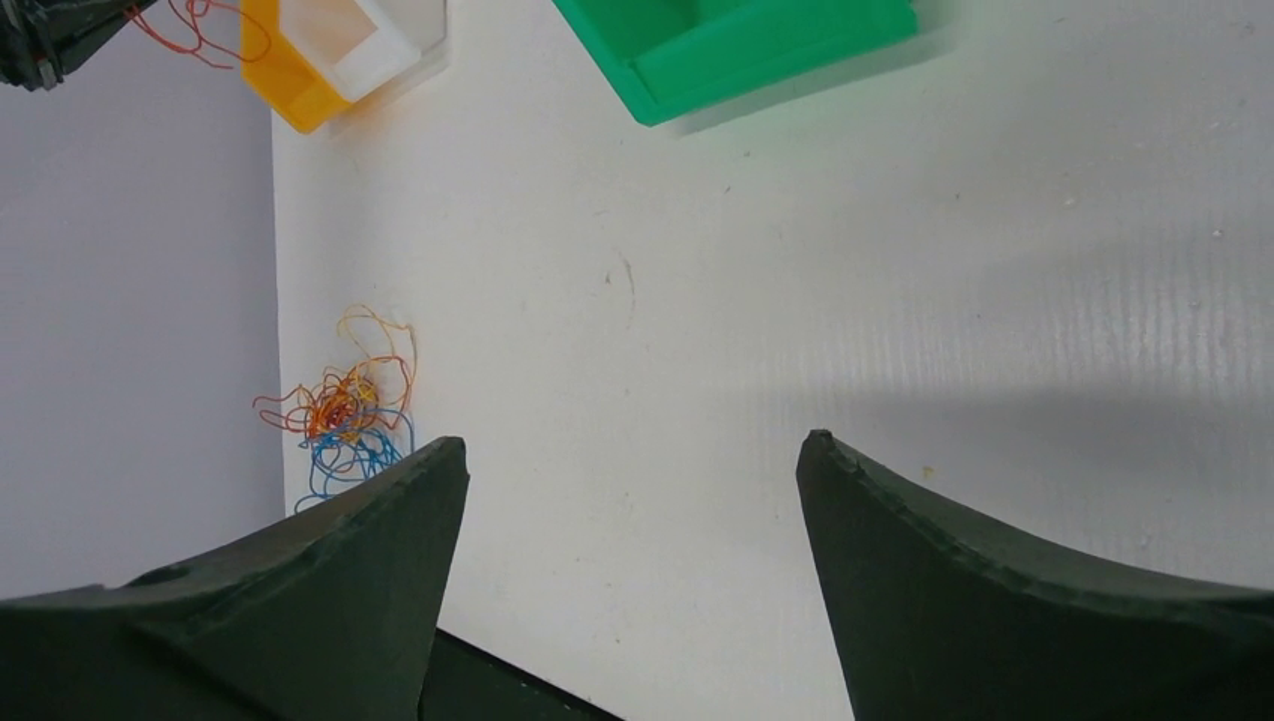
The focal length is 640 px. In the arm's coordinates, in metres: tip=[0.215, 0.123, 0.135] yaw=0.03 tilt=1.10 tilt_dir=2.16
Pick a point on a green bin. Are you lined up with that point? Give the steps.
Green bin: pixel (682, 53)
Spot straight below the gripper: (875, 399)
Error right in the image ≈ -0.056 m
Error up in the image ≈ 0.131 m
Image right, in the arm's axes = (cos(yaw), sin(yaw)) = (cos(0.03), sin(0.03)) = (1.000, 0.030)
Image up, in the arm's axes = (-sin(yaw), cos(yaw)) = (-0.030, 1.000)
Move = error right * image right + error up * image up = -0.056 * (1.000, 0.030) + 0.131 * (-0.030, 1.000) = (-0.060, 0.129) m
Goal = tip + move = (0.215, 0.123) + (-0.060, 0.129) = (0.155, 0.252) m
Length of the move = sqrt((-0.060)^2 + 0.129^2) = 0.142 m
Lined up (within 0.02 m)? 0.142 >= 0.02, so no
